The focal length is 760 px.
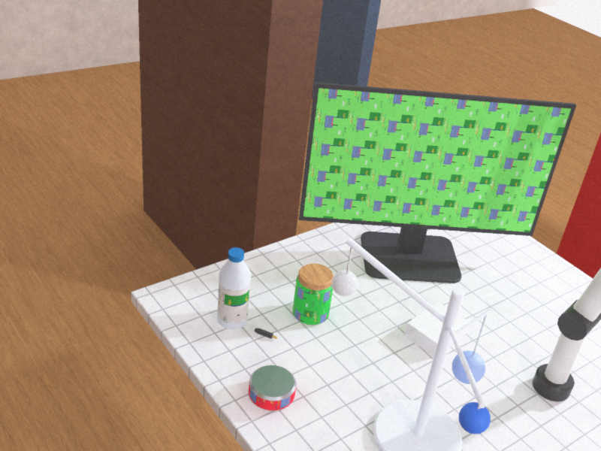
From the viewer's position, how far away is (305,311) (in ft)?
4.961

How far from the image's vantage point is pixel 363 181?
5.335 feet

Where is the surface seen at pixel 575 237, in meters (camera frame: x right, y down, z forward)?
(1.028, 0.046, 2.835)

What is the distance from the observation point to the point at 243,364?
143.0 centimetres

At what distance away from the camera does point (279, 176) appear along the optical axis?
2477mm

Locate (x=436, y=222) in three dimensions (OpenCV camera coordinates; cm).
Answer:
(30.5, -0.8, 169.2)

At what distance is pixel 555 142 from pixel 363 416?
27.56 inches

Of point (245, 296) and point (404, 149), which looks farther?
point (404, 149)

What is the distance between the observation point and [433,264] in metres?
1.728

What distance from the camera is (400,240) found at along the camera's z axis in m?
1.733

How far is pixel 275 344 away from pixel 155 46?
1.643 meters

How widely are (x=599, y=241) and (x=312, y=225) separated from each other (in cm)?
120.6

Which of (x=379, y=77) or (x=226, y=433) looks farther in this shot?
(x=379, y=77)

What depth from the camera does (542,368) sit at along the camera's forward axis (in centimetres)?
144.9

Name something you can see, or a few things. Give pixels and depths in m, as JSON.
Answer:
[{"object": "ball", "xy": [344, 283], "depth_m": 1.209}]

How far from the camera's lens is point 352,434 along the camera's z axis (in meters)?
1.319

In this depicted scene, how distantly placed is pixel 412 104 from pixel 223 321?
1.889 ft

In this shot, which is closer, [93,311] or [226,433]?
[226,433]
